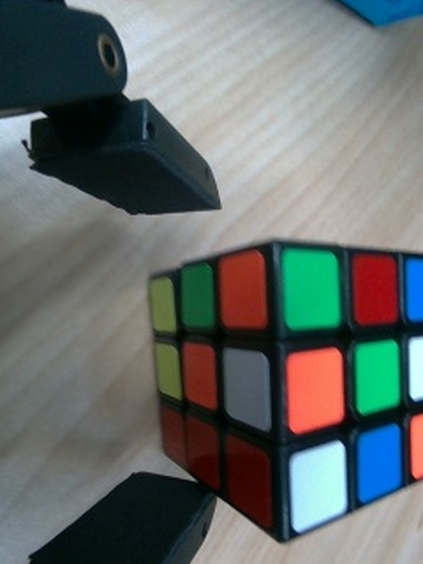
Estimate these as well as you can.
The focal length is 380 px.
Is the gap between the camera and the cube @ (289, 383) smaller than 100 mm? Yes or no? yes
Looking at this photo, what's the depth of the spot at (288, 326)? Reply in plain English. The spot at (288, 326) has a depth from the camera of 68 mm.
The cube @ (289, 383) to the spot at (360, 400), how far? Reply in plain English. The vector from the cube @ (289, 383) to the spot at (360, 400) has a length of 13 mm.
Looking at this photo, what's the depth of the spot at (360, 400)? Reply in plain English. The depth of the spot at (360, 400) is 68 mm.
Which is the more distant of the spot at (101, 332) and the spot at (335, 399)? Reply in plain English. Between the spot at (101, 332) and the spot at (335, 399), the more distant from the lens is the spot at (101, 332).
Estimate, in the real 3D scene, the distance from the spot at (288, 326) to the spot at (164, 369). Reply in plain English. The Euclidean distance from the spot at (288, 326) to the spot at (164, 369) measures 51 mm.
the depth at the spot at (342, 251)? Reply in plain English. Looking through the camera, the spot at (342, 251) is about 68 mm away.
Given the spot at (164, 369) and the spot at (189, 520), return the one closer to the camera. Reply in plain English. Looking at the spot at (164, 369) and the spot at (189, 520), the camera sits closer to the spot at (189, 520).
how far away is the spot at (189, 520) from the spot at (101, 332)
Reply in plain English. Taking depth into account, the spot at (101, 332) and the spot at (189, 520) are 55 mm apart.
